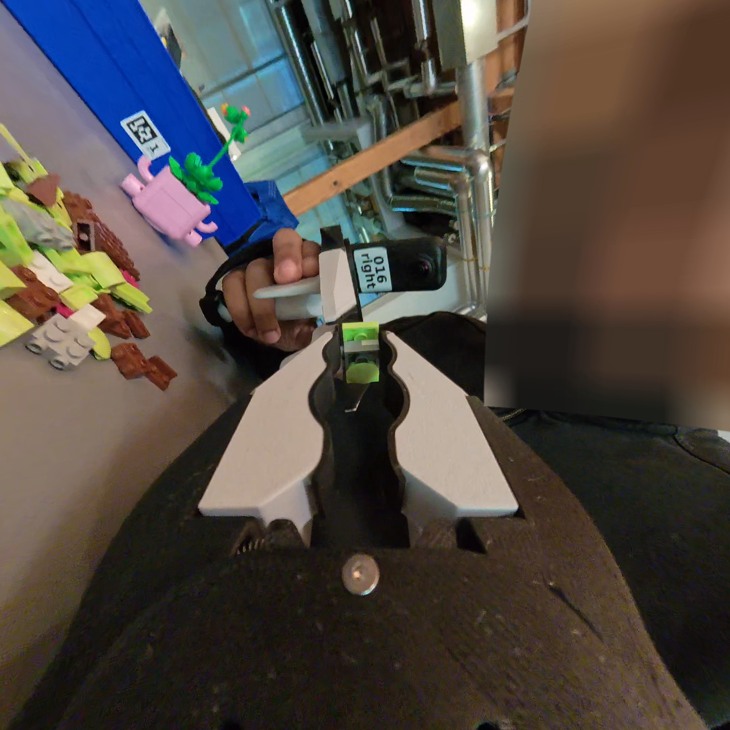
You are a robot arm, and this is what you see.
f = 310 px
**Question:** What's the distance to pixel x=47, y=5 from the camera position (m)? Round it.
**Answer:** I'd estimate 0.27 metres.

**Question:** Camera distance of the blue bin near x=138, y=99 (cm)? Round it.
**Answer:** Looks like 33 centimetres.

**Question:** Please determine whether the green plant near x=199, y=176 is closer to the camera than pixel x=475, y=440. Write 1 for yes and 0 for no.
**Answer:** 0

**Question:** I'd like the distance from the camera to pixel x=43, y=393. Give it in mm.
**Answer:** About 103 millimetres.

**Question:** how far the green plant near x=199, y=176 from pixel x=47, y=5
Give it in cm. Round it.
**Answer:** The distance is about 19 centimetres.

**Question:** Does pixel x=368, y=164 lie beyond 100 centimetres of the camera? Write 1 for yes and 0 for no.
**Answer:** 1

